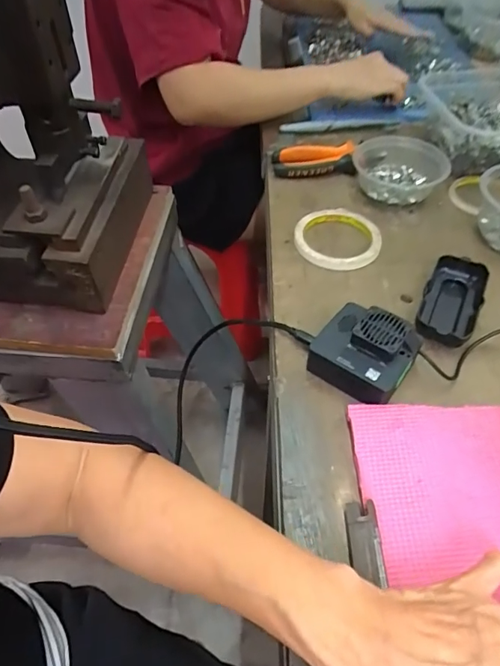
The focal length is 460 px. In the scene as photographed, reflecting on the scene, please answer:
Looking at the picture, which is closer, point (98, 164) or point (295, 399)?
point (295, 399)

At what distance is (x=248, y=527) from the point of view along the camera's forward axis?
28.2 cm

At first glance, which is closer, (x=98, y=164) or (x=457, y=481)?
(x=457, y=481)

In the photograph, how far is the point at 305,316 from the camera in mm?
467

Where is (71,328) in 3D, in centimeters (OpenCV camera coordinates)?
(-19.3, -0.5, 50.1)

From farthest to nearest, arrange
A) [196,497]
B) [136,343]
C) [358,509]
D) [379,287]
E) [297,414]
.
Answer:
[136,343], [379,287], [297,414], [358,509], [196,497]

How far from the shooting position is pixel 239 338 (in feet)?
4.102

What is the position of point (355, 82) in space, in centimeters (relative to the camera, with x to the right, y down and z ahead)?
(15.5, -36.9, 68.2)

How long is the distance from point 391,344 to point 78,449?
25.3 cm

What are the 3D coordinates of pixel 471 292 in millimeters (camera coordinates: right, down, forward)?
(227, -42, 474)

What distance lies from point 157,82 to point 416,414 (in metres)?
0.540

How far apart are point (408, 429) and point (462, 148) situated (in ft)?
1.327

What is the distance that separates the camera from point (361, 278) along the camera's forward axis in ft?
1.627

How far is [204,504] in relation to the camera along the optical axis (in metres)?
0.290

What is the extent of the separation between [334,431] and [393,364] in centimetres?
7.4

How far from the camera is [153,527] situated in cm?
28.2

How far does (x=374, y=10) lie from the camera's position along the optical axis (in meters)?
0.899

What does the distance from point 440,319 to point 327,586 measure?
1.066 ft

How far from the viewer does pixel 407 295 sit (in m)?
0.481

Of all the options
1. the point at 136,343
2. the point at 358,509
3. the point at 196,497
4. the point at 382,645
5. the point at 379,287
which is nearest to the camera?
the point at 382,645

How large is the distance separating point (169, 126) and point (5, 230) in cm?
37.4

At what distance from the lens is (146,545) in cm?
28.9

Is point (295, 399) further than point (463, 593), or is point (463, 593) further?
point (295, 399)
